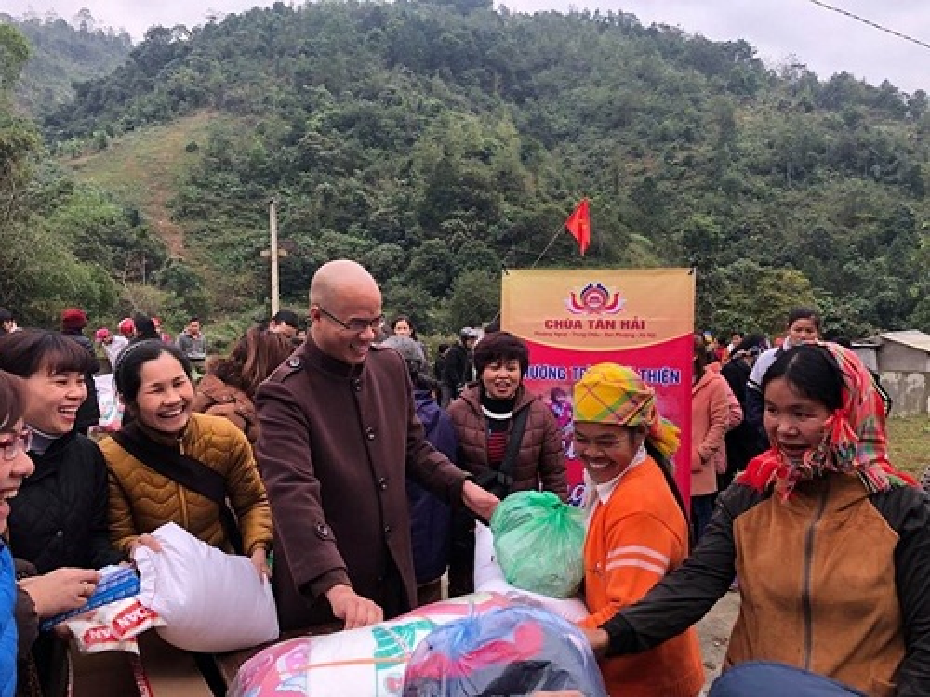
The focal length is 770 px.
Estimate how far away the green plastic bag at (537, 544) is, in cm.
176.3
